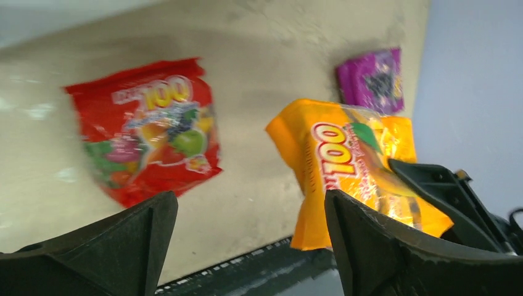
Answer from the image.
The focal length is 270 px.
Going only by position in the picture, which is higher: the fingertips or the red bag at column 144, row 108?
The red bag at column 144, row 108.

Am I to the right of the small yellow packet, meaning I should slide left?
Nope.

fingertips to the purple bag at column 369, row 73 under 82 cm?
Yep.

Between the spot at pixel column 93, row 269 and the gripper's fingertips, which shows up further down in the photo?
The spot at pixel column 93, row 269.

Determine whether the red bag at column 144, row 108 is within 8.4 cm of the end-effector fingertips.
Nope.

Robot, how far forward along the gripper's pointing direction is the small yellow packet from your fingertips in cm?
7.4 cm.

